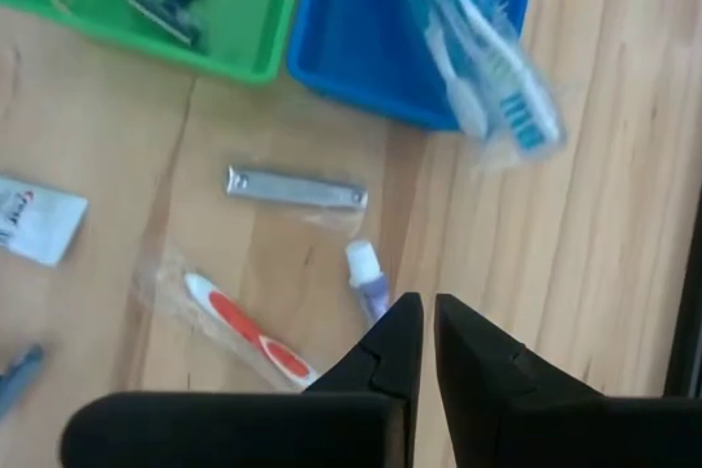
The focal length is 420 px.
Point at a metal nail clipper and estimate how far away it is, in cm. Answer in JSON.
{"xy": [297, 189], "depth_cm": 24.3}
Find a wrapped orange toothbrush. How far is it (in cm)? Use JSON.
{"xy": [239, 329], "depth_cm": 23.4}
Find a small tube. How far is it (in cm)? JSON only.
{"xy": [367, 278], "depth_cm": 23.6}
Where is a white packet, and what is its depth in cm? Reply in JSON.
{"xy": [31, 220], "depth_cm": 20.0}
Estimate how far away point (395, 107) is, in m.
0.206
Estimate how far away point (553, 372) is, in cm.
6.5
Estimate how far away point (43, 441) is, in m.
0.213
